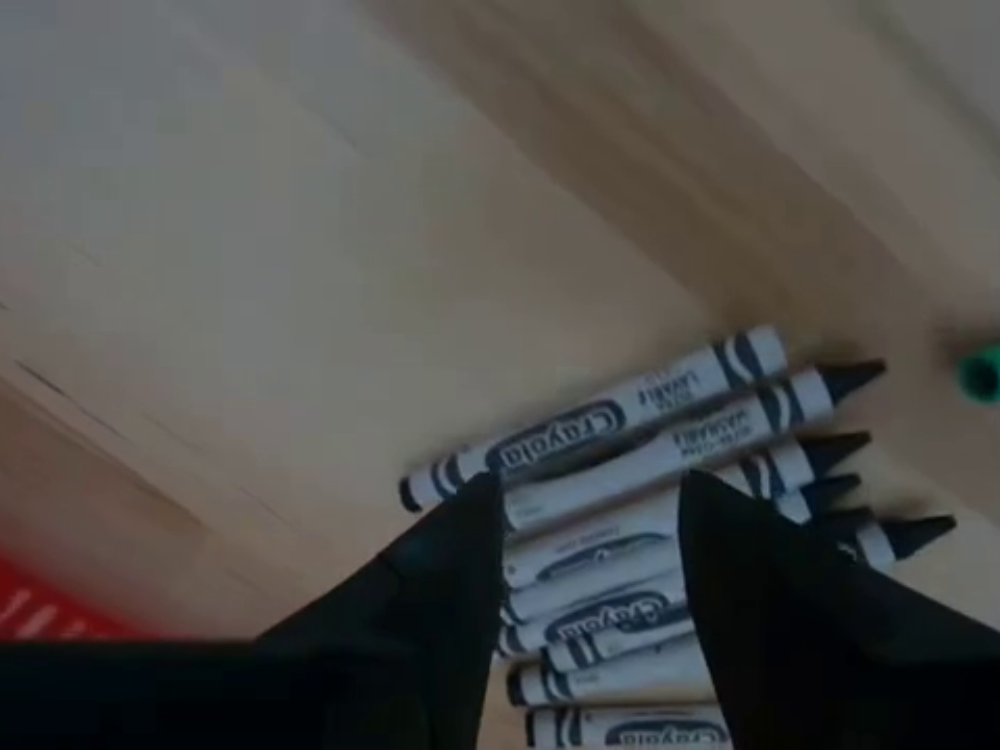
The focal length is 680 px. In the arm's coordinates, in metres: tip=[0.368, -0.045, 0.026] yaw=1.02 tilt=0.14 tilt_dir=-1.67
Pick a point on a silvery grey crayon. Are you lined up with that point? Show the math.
Silvery grey crayon: at (734, 363)
Where the gripper would land: (602, 417)
Offset right in the picture ≈ 0.024 m
Offset up in the picture ≈ 0.012 m
Picture right, in the arm's axes = (cos(yaw), sin(yaw)) = (cos(1.02), sin(1.02)) = (0.523, 0.852)
Picture up, in the arm's axes = (-sin(yaw), cos(yaw)) = (-0.852, 0.523)
Move = offset right × picture right + offset up × picture up = 0.024 × (0.523, 0.852) + 0.012 × (-0.852, 0.523) = (0.002, 0.027) m
Target = tip + move = (0.368, -0.045) + (0.002, 0.027) = (0.370, -0.018) m
Length of the move = √(0.002² + 0.027²) = 0.027 m
Lined up (within 0.02 m)? 0.027 ≥ 0.02, so no
